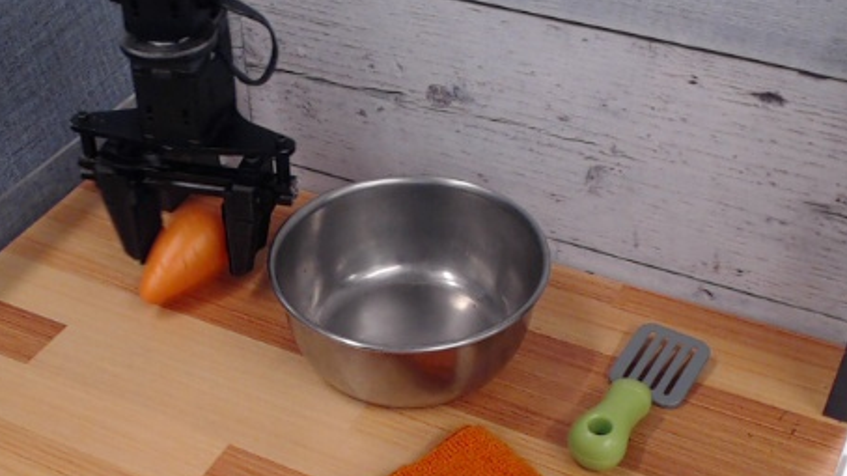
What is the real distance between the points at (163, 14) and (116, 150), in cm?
7.8
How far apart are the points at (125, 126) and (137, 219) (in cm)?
4.5
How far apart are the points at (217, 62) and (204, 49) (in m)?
0.028
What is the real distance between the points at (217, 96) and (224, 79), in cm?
1.1
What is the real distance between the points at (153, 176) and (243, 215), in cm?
4.7
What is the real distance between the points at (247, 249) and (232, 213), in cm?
1.9
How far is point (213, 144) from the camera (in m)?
0.490
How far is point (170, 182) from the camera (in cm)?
51.1
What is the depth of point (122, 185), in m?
0.507
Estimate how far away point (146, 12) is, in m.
0.449
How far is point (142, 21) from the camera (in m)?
0.452
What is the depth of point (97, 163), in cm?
50.6
